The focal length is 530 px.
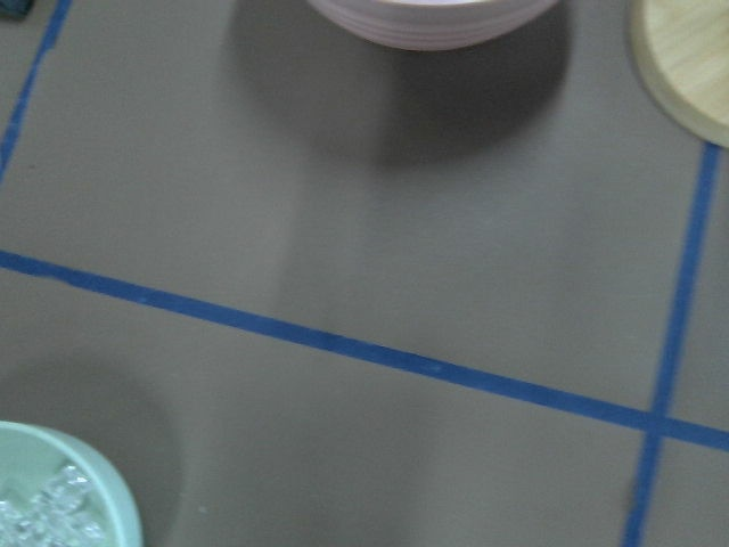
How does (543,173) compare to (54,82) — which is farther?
(54,82)

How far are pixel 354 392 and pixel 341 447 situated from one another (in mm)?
28

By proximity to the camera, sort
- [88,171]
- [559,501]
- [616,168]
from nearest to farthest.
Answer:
[559,501] < [616,168] < [88,171]

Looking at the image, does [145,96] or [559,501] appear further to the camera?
[145,96]

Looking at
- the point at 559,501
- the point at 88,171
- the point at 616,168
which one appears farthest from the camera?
the point at 88,171

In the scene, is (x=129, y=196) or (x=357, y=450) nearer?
(x=357, y=450)

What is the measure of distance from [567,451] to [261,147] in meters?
0.23

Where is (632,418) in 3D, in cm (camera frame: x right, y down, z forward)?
(13.0, 7.1, 25.5)

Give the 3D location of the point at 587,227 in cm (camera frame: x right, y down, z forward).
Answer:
(11.5, -2.3, 27.2)

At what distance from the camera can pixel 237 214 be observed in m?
0.29

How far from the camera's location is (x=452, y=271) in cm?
27.5

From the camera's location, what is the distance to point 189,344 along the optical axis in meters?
0.28

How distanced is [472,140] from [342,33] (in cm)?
9.7

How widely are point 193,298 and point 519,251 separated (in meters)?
0.18

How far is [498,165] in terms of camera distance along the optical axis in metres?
0.28

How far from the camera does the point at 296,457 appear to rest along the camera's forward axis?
26.6 centimetres

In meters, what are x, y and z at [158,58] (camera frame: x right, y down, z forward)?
(-0.119, -0.123, 0.303)

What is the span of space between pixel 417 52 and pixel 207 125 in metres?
0.12

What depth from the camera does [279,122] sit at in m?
0.29

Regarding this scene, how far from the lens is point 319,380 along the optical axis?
271mm

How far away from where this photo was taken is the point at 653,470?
249mm

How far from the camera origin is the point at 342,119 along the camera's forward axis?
292 millimetres

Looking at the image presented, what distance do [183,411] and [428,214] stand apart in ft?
0.54
